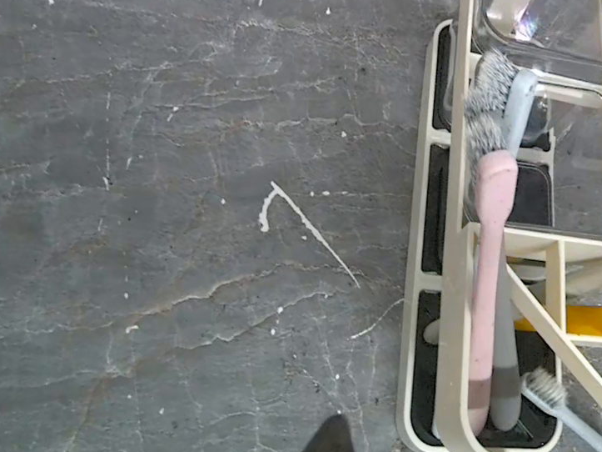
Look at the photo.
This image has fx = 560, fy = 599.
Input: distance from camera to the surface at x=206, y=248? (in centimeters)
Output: 31.0 cm
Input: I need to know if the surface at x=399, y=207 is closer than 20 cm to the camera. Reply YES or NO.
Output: NO
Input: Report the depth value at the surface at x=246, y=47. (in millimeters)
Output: 342 mm
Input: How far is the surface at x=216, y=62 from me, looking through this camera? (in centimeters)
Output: 33.9 cm
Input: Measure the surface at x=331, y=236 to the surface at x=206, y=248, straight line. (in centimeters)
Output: 6.0 cm
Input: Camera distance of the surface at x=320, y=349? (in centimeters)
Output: 29.7 cm
